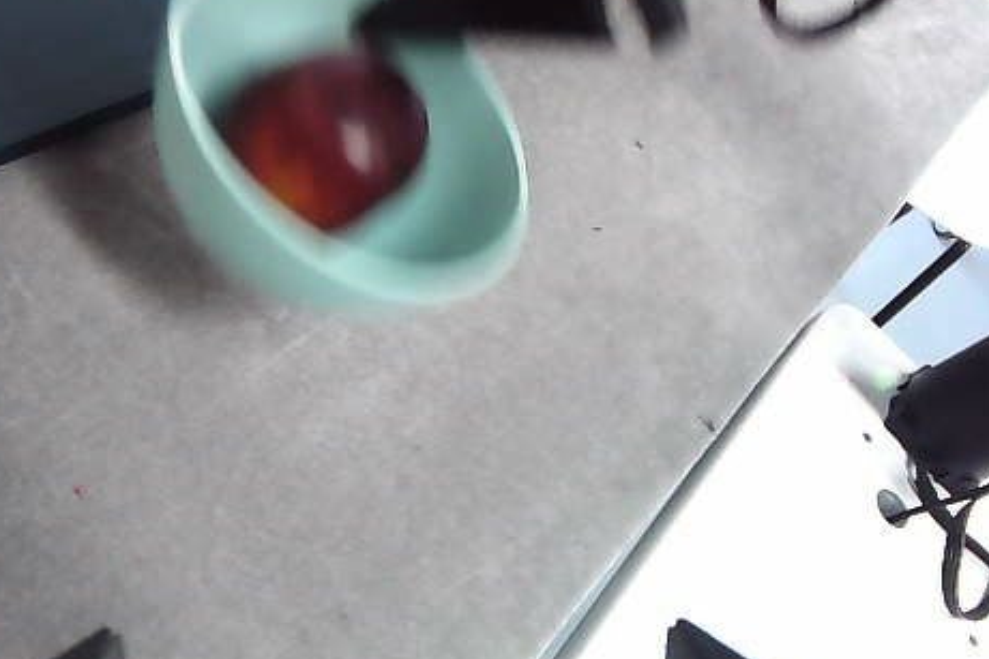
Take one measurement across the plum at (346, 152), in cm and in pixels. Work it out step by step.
Actual size ≈ 5.2 cm
Endpoints: (282, 67), (381, 199)
Apparent size = √((381 − 282)² + (199 − 67)²) = 165 px
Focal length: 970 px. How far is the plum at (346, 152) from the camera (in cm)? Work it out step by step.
Distance from the camera = focal length × actual size / apparent size = 970 × 5.2 / 165 = 30.6 cm
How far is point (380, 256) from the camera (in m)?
0.340
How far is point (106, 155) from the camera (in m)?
0.364
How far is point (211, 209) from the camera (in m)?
0.286
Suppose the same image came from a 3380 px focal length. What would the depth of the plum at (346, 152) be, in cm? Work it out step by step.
Distance from the camera = focal length × actual size / apparent size = 3380 × 5.2 / 165 = 106.5 cm
